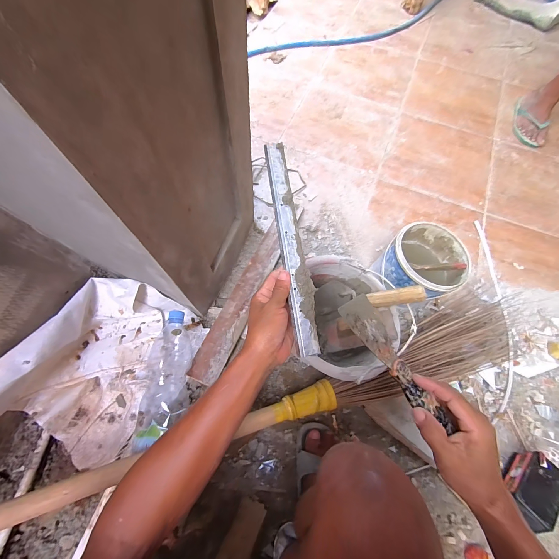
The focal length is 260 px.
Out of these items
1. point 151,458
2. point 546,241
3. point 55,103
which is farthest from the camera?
point 546,241

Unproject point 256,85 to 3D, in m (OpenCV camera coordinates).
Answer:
(-0.094, -0.807, 1.093)

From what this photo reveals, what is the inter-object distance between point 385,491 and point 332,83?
1.336 m

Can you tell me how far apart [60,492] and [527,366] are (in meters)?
1.011

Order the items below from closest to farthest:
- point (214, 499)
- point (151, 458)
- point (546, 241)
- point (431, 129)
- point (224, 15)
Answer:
point (151, 458) → point (224, 15) → point (214, 499) → point (546, 241) → point (431, 129)

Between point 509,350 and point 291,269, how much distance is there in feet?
2.298

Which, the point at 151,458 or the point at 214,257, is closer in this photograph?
the point at 151,458

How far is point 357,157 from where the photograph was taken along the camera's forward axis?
3.161ft

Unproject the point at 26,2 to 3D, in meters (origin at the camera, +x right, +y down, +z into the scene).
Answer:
(-0.143, -0.156, 0.147)

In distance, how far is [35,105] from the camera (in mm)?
169

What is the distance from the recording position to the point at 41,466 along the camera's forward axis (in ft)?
1.637

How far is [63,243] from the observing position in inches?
20.04

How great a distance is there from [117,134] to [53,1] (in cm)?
8.4

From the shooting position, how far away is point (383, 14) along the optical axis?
1229 mm

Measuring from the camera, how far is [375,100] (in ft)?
3.533

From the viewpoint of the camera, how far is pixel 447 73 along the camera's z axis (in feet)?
3.714

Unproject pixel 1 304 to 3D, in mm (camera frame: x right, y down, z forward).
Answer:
(-455, 41, 429)

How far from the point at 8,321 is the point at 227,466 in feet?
1.577

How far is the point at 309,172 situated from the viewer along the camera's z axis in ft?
3.090

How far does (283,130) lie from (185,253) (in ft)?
2.605

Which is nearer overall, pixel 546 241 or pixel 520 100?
pixel 546 241

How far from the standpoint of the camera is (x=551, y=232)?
0.874m

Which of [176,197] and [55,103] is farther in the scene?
[176,197]
